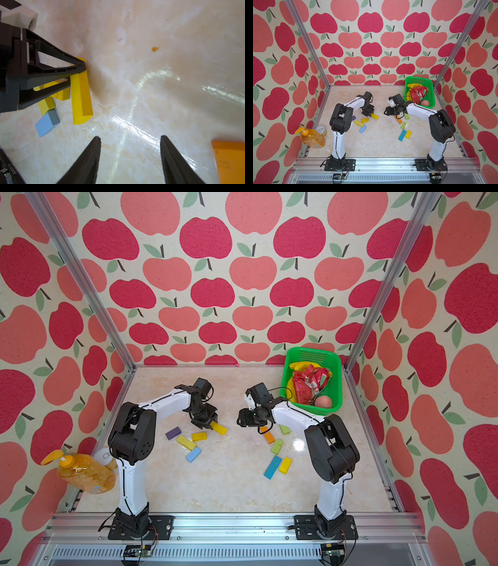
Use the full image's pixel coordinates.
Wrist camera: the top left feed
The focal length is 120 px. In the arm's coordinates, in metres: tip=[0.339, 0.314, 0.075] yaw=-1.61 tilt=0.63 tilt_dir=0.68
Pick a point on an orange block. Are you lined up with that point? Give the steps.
Orange block: pixel (235, 161)
Where the gripper would land if it went straight down: (150, 119)
Offset right in the picture ≈ 0.082 m
Offset up in the picture ≈ -0.019 m
Picture right, in the arm's axes = (cos(yaw), sin(yaw)) = (cos(-1.61), sin(-1.61)) = (-0.039, -0.999)
Picture up, in the arm's axes = (-sin(yaw), cos(yaw)) = (0.999, -0.039)
Move = offset right × picture right + offset up × picture up = 0.082 × (-0.039, -0.999) + (-0.019) × (0.999, -0.039) = (-0.022, -0.081) m
Goal = tip + move = (0.339, 0.314) + (-0.022, -0.081) = (0.317, 0.233) m
Distance to move = √((-0.022)² + (-0.081)²) = 0.084 m
Lined up (within 0.02 m)? 0.084 ≥ 0.02, so no
